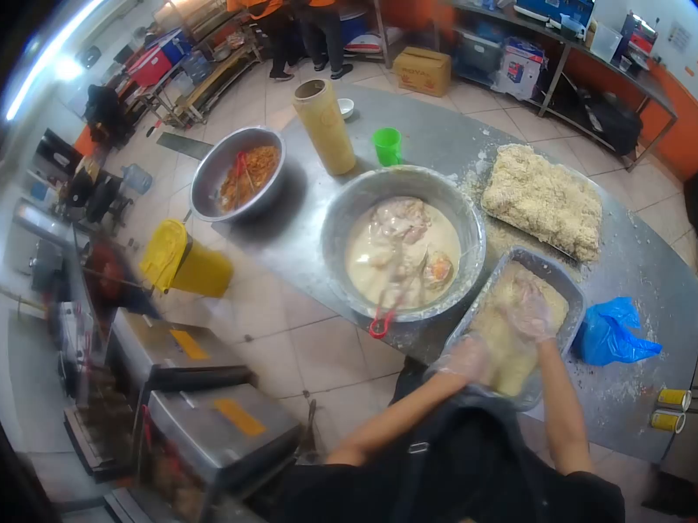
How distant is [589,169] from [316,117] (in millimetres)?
2528

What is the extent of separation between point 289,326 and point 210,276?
69.6cm

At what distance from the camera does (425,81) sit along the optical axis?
1807 mm

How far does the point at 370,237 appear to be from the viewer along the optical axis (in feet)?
2.28

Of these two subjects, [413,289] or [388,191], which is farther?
[388,191]

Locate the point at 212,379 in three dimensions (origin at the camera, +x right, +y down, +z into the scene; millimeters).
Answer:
(-663, 541, 1061)

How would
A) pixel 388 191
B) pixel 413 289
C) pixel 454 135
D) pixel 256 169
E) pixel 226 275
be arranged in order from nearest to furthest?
1. pixel 413 289
2. pixel 388 191
3. pixel 454 135
4. pixel 256 169
5. pixel 226 275

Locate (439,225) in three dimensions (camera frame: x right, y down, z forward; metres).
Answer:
(0.239, -0.096, 0.683)

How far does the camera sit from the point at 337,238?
688 millimetres

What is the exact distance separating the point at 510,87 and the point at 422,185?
186.5cm

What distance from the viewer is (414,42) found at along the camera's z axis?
186.1cm

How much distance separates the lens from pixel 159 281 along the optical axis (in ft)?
4.18

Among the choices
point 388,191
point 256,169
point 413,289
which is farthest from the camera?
point 256,169

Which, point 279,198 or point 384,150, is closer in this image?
point 384,150

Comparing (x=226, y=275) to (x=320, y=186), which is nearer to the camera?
(x=320, y=186)

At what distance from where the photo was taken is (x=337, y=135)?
2.203 feet

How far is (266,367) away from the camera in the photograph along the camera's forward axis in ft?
4.86

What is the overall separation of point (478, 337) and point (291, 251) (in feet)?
1.87

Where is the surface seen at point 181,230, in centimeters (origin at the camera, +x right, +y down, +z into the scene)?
(-102.5, -19.7, 140.0)

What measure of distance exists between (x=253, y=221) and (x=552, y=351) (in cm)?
89.8

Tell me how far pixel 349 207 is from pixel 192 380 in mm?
972

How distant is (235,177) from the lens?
3.003 ft

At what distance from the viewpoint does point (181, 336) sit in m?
1.16
